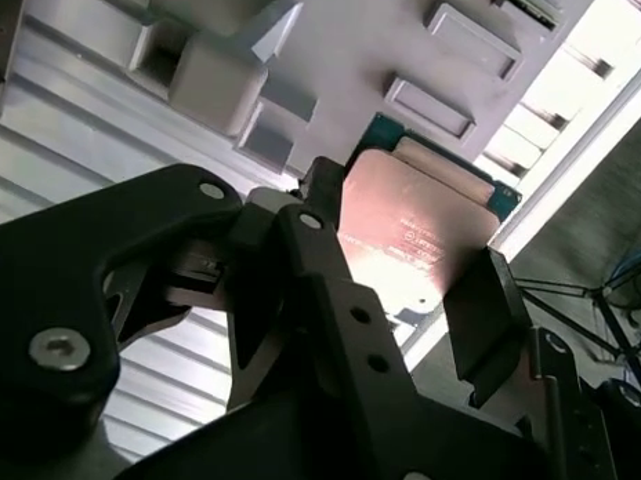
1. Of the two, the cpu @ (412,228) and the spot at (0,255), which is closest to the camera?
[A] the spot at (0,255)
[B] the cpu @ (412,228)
[A] the spot at (0,255)
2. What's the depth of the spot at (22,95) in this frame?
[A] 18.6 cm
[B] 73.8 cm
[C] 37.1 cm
[C] 37.1 cm
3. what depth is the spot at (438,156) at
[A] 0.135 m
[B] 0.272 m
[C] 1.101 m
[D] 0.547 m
[A] 0.135 m
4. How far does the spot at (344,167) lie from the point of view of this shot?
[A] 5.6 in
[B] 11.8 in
[A] 5.6 in
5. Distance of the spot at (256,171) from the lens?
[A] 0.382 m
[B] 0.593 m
[A] 0.382 m
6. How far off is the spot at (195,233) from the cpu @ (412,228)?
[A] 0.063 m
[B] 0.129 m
[A] 0.063 m
